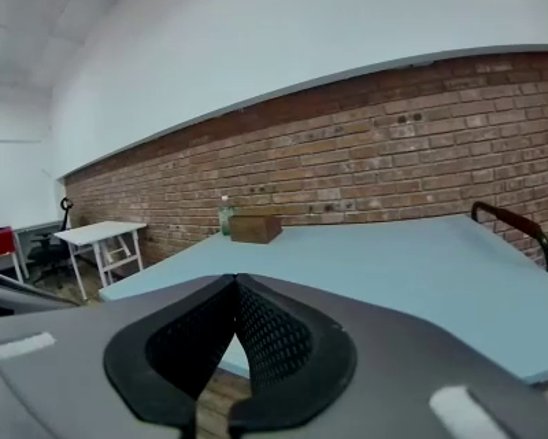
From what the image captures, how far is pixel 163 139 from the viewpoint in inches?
50.52

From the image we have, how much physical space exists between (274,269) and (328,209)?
0.48 m

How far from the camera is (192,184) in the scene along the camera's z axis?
4.191ft

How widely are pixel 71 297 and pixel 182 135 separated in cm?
215.8

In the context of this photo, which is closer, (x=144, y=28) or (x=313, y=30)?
(x=313, y=30)

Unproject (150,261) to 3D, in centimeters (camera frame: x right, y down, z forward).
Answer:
(-108.8, 41.6, 167.0)

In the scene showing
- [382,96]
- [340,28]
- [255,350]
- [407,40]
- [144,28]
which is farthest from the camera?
[144,28]

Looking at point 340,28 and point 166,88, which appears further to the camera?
point 166,88

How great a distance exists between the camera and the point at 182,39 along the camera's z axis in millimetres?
877

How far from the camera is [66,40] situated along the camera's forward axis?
3.957 feet

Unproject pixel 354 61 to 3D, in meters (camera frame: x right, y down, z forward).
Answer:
(0.350, -0.606, 0.669)

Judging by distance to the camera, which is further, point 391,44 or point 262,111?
point 262,111

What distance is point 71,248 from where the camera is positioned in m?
1.48

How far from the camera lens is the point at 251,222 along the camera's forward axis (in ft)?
2.89

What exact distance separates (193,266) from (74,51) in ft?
11.74

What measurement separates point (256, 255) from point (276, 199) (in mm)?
400

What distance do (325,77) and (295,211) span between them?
64.4cm

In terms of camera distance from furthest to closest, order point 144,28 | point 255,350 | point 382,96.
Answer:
point 144,28 > point 382,96 > point 255,350

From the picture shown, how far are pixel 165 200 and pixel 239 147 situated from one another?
29.97 inches

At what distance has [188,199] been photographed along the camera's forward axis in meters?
1.32

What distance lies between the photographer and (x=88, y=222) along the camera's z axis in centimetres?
218.5

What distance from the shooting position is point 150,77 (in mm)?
1041

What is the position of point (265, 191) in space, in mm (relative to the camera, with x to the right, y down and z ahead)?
(-46, -149, 1101)
